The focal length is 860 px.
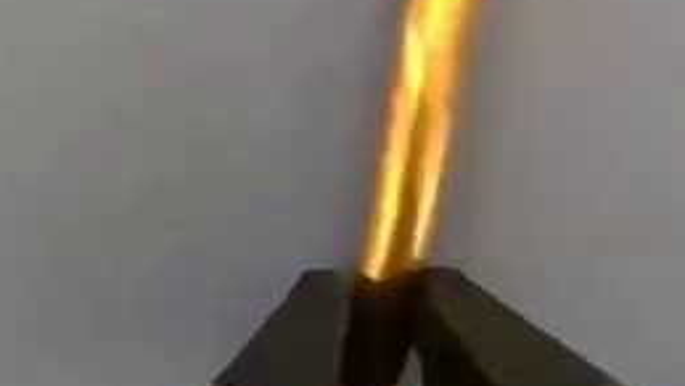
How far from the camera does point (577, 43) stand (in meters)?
0.106

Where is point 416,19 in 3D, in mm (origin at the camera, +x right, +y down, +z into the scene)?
(9, -21, 101)

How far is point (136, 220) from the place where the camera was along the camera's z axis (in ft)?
0.330

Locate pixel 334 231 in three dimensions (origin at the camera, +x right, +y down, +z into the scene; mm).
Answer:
(-1, 5, 103)

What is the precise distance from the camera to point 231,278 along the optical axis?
10.2 centimetres

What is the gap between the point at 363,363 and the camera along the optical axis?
10.2 centimetres

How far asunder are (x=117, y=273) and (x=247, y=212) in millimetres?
17

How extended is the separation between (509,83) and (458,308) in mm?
29

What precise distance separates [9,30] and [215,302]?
1.60 inches

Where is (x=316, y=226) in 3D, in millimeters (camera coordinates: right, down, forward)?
(-3, 4, 103)

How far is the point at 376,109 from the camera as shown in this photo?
0.103m

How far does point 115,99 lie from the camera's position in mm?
100

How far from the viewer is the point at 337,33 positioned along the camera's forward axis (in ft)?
0.335

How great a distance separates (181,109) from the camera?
100 mm

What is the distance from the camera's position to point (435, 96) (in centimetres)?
10.1

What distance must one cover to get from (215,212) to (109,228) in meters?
0.013

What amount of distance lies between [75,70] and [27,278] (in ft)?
0.084
